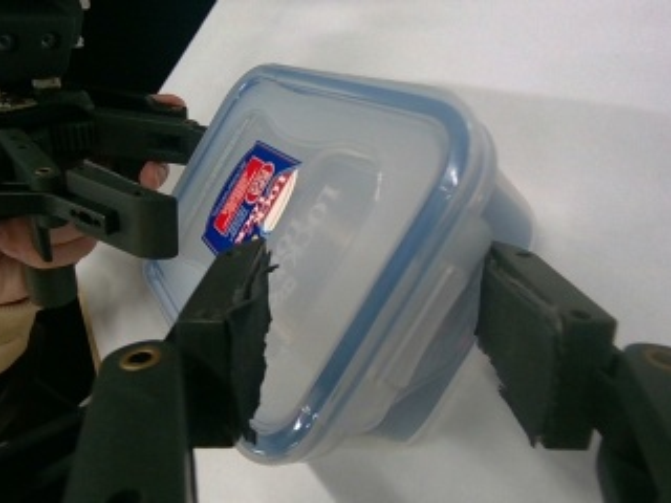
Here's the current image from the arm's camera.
If you stretched a string from point (32, 212) straight to point (393, 38), how long would it be?
Answer: about 0.168 m
Could you estimate how far point (581, 468) is from the camera?
Answer: about 0.098 m
Which object lies further away from the lens, point (594, 160) or point (32, 212)?
Answer: point (32, 212)
distance from point (594, 160) to point (581, 468)?
Answer: about 0.079 m
